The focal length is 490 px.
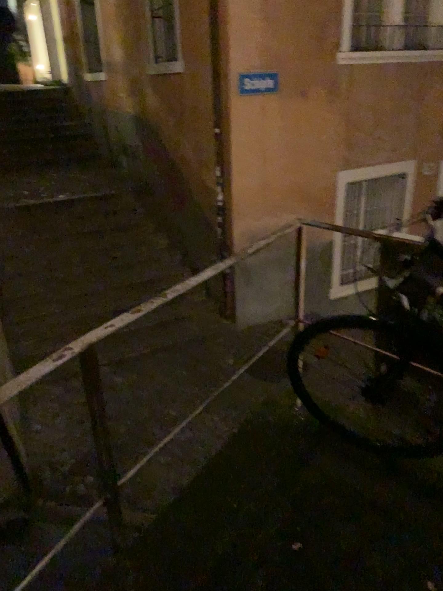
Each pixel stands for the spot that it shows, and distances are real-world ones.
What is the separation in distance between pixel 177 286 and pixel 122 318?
23 cm

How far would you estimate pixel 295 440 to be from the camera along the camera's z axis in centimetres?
209

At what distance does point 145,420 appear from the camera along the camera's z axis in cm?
449

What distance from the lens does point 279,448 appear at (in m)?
2.05

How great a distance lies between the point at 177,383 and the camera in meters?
4.97

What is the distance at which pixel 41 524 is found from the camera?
3.12m

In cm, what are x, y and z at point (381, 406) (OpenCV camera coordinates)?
(65, 47, 196)

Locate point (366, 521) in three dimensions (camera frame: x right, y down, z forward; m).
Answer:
(0.50, 0.80, 1.68)

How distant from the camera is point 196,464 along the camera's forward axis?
12.5 feet

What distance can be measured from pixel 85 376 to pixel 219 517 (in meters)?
0.90

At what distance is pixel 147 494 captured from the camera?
11.6 ft

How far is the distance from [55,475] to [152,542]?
8.23 ft

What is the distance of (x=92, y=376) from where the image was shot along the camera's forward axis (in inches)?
44.9

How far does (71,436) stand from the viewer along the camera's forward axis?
4.35m

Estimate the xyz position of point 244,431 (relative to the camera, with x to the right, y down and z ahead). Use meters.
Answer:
(0.10, 0.62, 2.12)
